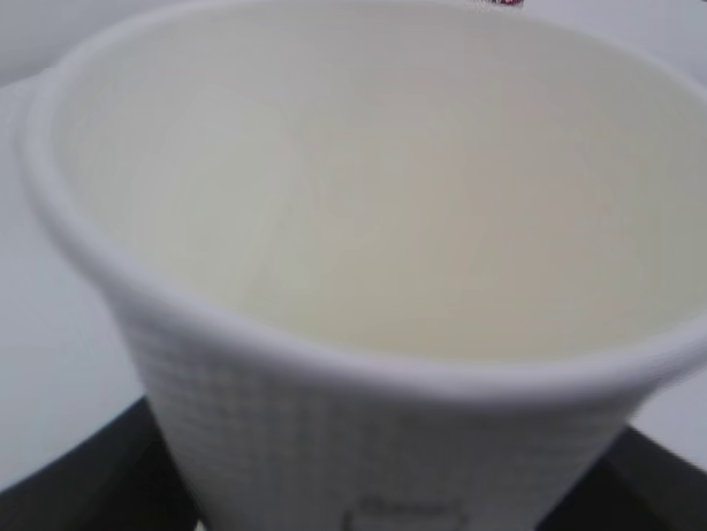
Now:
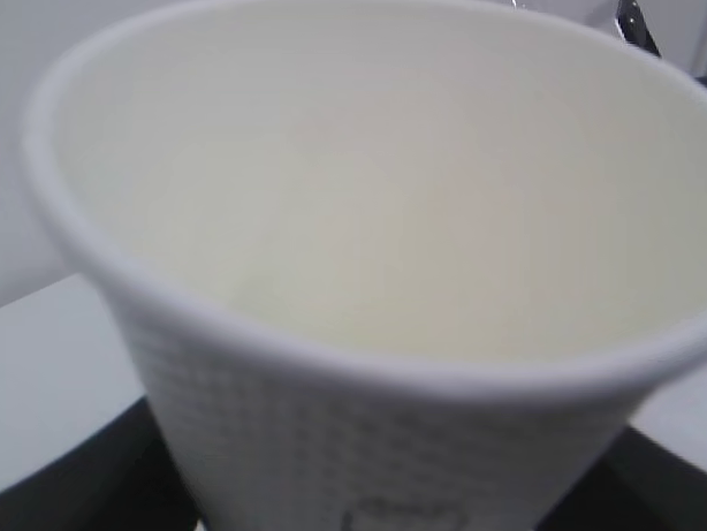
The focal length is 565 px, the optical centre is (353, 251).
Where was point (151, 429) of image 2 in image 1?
on the gripper
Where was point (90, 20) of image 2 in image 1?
out of view
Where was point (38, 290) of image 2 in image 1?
out of view
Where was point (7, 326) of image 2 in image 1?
out of view
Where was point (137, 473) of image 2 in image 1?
on the gripper
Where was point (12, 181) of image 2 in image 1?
out of view
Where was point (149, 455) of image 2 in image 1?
on the gripper
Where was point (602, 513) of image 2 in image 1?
on the gripper
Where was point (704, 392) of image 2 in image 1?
out of view
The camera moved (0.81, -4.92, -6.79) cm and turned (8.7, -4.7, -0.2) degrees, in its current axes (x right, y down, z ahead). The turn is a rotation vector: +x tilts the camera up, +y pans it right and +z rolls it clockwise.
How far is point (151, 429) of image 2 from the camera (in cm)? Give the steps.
Match in image 1: it moves with the camera, so can't triangulate
Estimated depth ≈ 8.0 cm
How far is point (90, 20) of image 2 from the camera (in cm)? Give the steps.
Match in image 1: out of view, so can't triangulate
Estimated depth ≈ 38.9 cm
